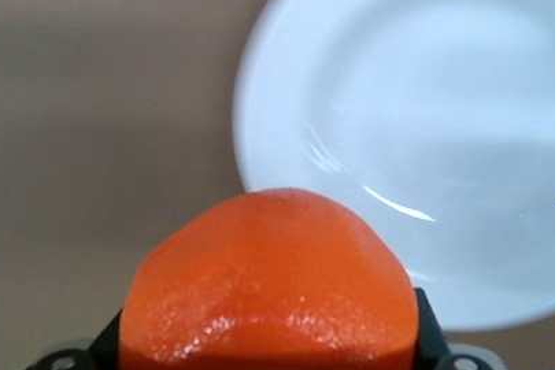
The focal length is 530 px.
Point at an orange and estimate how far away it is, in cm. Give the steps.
Location: (270, 322)
Edge pixels: (121, 319), (417, 319)
Span in pixels = 417 - 121 = 296 px
Real span ≈ 6.6 cm
Depth = focal length · real span / span in pixels = 530 · 6.6 / 296 = 11.8 cm
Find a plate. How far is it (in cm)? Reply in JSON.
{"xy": [477, 71], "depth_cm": 27.1}
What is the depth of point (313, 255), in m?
0.117
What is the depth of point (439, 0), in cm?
25.2
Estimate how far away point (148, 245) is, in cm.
32.0
